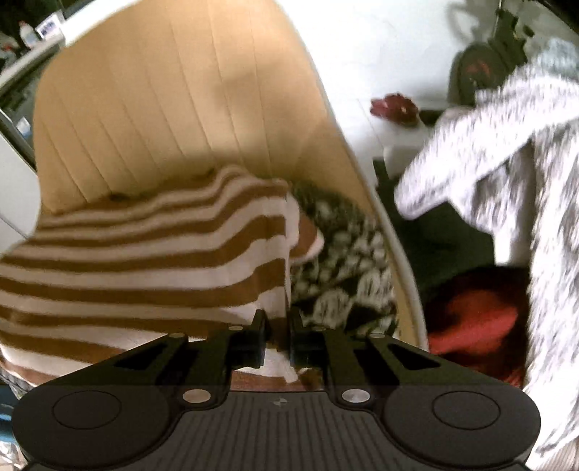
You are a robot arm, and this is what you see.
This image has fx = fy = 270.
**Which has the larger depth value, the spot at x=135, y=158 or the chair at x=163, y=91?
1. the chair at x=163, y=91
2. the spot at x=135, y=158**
2

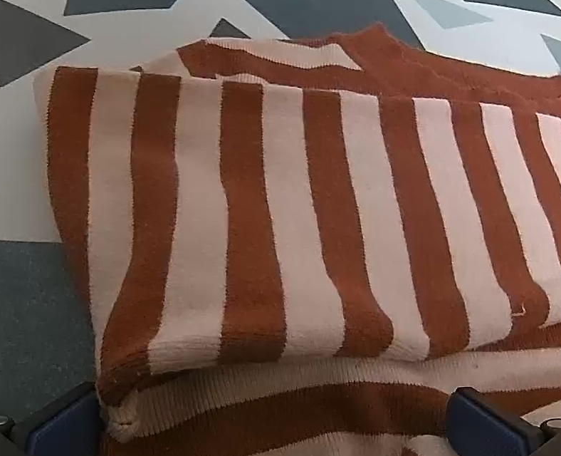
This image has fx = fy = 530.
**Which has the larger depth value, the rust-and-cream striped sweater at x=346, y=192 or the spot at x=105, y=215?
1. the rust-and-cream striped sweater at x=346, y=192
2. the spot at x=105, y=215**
1

